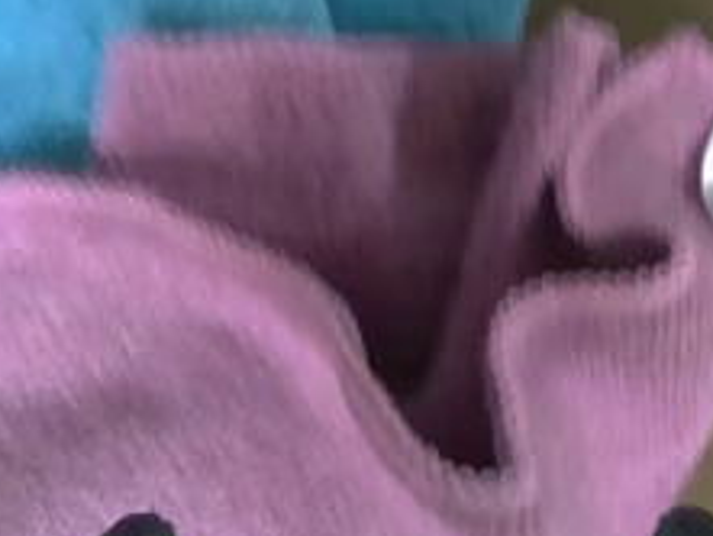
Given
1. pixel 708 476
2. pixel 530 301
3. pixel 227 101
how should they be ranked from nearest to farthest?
1. pixel 530 301
2. pixel 227 101
3. pixel 708 476

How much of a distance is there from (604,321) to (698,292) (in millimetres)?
16

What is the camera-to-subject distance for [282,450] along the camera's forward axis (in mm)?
178

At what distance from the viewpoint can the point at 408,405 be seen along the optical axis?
7.46 inches

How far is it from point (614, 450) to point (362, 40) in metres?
0.08

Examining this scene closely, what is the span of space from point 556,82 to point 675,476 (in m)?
0.08

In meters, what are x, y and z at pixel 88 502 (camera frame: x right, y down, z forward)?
(-0.045, 0.039, 0.181)

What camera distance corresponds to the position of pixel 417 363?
0.19m

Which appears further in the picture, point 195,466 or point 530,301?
point 195,466

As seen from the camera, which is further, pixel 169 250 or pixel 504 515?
pixel 169 250

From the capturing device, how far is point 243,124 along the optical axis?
17.5 cm

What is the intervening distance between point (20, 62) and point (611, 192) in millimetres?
106

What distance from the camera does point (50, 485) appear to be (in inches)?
7.21

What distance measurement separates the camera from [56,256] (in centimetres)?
18.3

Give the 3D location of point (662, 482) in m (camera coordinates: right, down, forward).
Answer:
(0.056, 0.039, 0.192)

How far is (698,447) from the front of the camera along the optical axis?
19.4cm

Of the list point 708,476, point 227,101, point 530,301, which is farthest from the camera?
point 708,476

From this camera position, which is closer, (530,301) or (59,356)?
(530,301)

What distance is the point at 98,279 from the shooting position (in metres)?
0.18

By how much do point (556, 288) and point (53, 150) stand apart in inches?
3.69

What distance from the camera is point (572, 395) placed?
157 mm

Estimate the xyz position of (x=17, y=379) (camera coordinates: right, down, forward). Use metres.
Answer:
(-0.059, 0.019, 0.188)

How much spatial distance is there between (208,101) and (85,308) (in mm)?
44
